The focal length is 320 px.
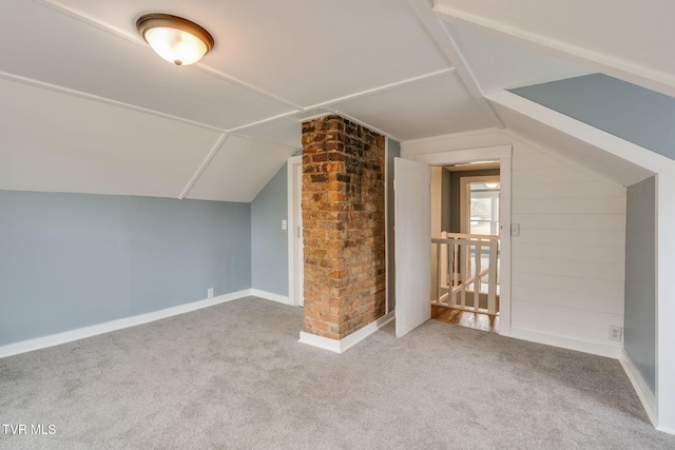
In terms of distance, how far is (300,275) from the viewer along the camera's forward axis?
13.9 ft

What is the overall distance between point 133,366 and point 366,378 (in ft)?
6.14

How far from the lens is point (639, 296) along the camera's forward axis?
220 centimetres

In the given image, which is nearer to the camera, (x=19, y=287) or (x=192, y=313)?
(x=19, y=287)

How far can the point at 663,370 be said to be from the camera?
177 centimetres

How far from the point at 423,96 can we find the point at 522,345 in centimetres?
240

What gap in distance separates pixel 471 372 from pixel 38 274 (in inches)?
152

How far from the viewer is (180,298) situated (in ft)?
12.9

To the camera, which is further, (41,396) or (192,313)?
(192,313)

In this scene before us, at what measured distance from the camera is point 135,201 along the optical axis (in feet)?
11.6

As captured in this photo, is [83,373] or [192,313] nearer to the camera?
[83,373]

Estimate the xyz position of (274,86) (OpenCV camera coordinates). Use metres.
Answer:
(-0.43, -0.96, 2.20)

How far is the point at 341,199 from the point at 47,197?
274 centimetres

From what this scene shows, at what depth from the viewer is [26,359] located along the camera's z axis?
2.65m

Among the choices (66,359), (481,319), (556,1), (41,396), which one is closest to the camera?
(556,1)

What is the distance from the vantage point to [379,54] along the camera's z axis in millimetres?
1756

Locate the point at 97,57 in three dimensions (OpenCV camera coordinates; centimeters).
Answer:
(-132, -92, 175)

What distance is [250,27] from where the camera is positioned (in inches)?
58.9

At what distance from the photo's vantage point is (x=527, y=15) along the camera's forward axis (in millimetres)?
1173

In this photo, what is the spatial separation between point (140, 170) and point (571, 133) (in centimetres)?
371

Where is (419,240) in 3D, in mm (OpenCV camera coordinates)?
(887, 172, 3441)

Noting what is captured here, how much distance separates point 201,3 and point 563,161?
3.02 metres

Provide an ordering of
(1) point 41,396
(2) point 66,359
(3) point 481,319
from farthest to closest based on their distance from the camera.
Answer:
(3) point 481,319
(2) point 66,359
(1) point 41,396
